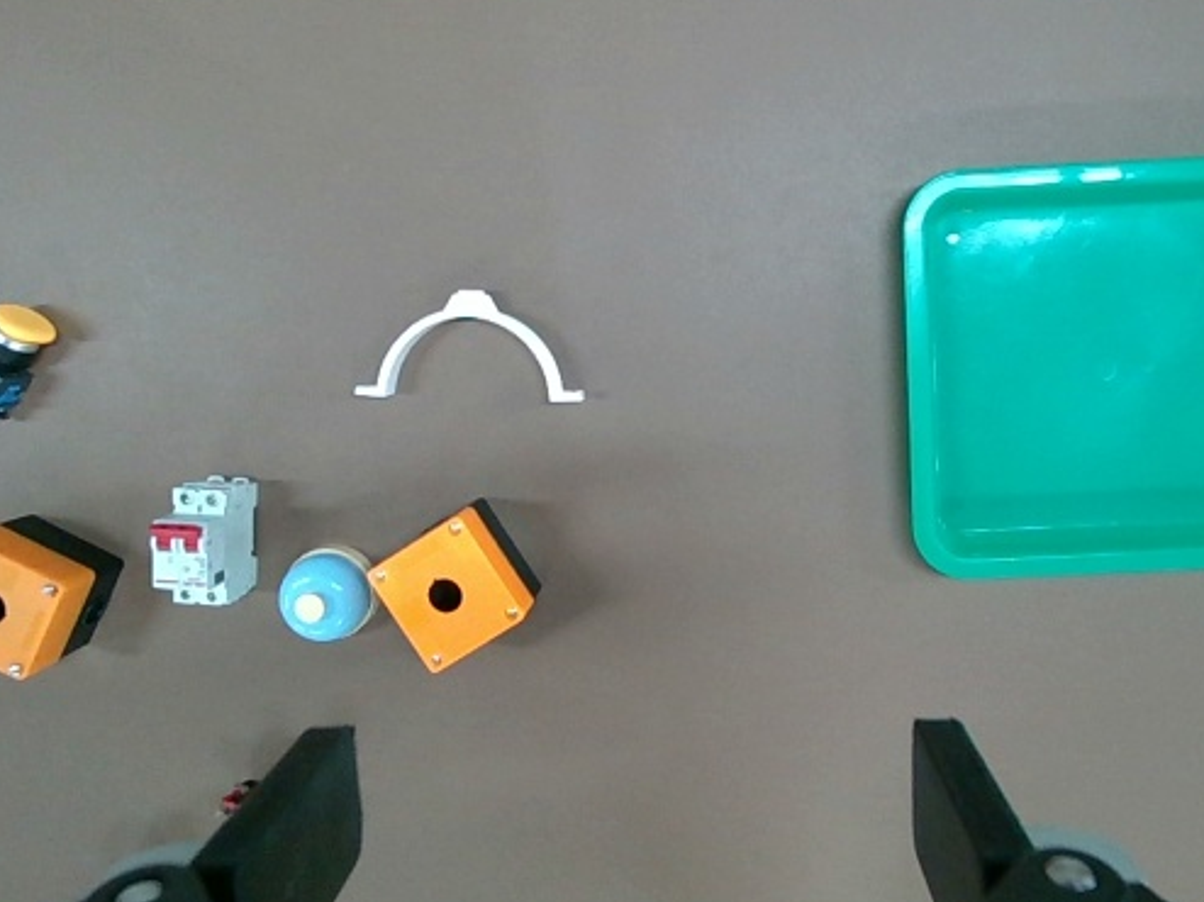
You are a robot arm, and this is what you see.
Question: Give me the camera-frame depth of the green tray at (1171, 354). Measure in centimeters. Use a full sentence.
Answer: The green tray at (1171, 354) appears at a camera distance of 62.7 centimeters.

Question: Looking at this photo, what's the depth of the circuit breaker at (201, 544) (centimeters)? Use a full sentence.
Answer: In camera coordinates, the circuit breaker at (201, 544) has a depth of 58.8 centimeters.

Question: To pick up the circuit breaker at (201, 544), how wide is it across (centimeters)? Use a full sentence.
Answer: The circuit breaker at (201, 544) measures 6.5 centimeters across.

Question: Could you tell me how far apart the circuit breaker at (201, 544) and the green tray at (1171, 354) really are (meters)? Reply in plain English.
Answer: Straight-line distance, the circuit breaker at (201, 544) to the green tray at (1171, 354): 0.640 meters.

